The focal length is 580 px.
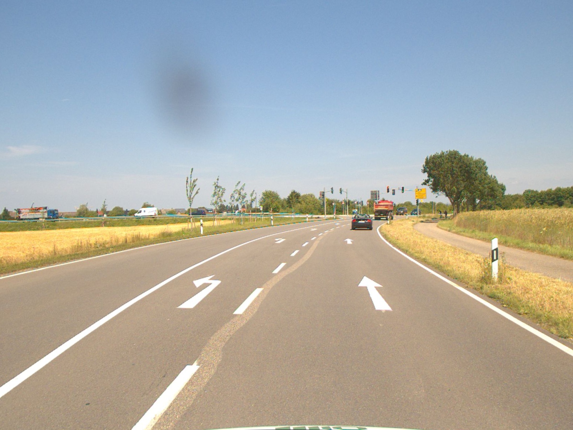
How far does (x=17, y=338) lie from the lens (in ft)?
22.7

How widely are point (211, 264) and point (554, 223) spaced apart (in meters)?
17.0

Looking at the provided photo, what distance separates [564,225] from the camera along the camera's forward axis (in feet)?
81.6

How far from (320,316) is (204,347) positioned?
2.27 meters

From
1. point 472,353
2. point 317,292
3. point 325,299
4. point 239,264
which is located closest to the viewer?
point 472,353

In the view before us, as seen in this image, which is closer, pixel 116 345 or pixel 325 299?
pixel 116 345

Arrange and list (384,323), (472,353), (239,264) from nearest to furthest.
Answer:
1. (472,353)
2. (384,323)
3. (239,264)

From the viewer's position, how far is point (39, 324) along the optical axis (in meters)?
7.72

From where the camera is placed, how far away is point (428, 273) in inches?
561

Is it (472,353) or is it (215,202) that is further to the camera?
(215,202)

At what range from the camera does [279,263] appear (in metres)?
16.8

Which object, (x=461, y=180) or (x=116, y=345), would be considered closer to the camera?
(x=116, y=345)

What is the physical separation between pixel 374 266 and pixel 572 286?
18.9 ft

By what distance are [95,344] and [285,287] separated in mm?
5232

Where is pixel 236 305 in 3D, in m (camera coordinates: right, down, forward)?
(-0.80, 1.38, 9.25)

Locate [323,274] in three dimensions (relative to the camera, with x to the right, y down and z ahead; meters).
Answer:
(0.89, 1.36, 13.83)

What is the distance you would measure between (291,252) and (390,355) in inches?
584

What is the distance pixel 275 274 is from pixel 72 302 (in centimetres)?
535

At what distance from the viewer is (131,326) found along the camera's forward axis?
297 inches

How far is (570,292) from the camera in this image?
1050 cm

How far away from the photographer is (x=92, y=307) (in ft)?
29.4

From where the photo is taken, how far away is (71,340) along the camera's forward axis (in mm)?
6715

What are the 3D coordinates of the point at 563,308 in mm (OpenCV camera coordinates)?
(4108, 1317, 8555)
